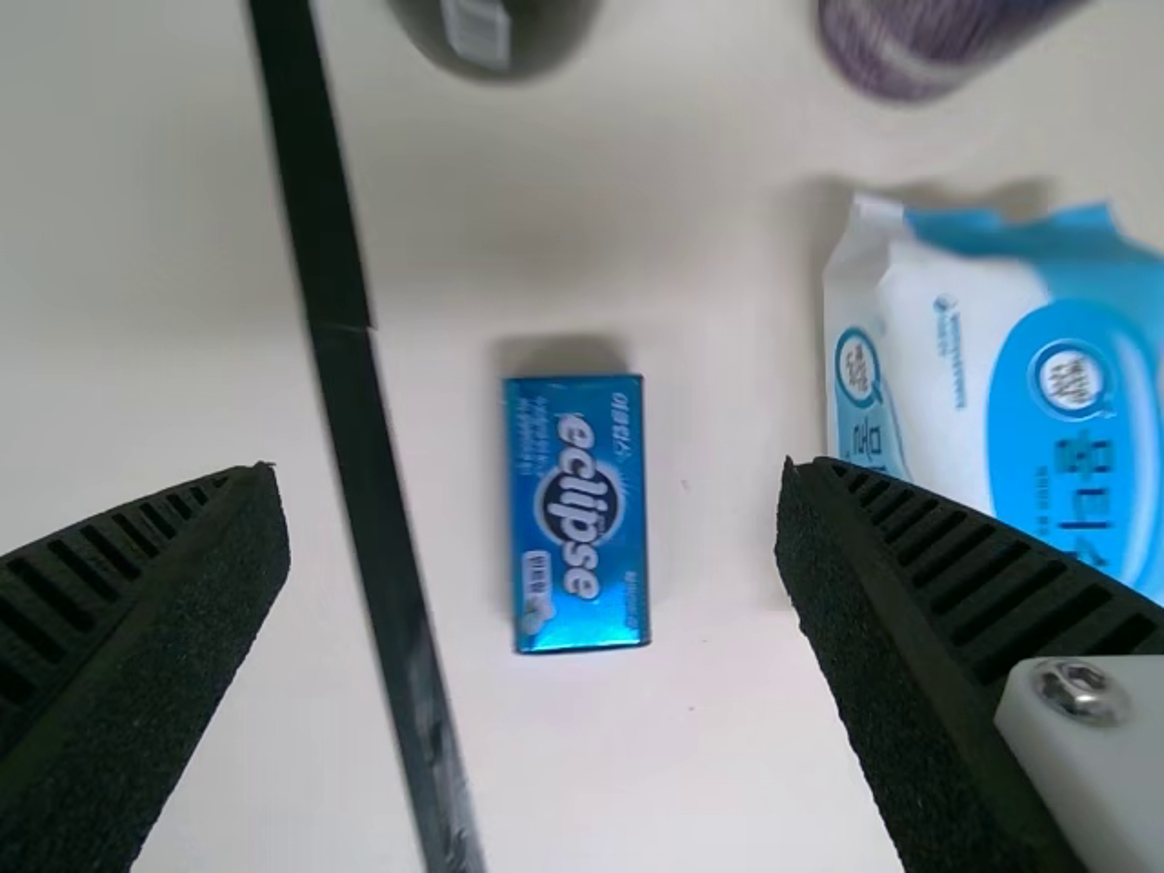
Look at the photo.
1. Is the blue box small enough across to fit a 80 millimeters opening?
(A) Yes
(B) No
(A) Yes
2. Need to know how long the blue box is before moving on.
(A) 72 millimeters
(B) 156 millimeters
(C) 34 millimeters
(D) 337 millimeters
(A) 72 millimeters
